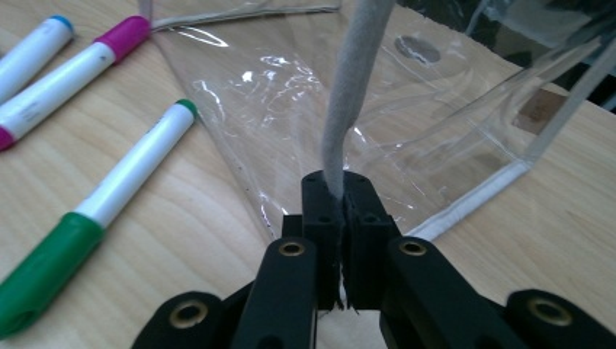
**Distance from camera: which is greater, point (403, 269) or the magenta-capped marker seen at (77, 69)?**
magenta-capped marker seen at (77, 69)

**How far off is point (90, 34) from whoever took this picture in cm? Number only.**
23.0

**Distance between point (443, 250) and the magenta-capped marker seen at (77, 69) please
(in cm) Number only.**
23.9

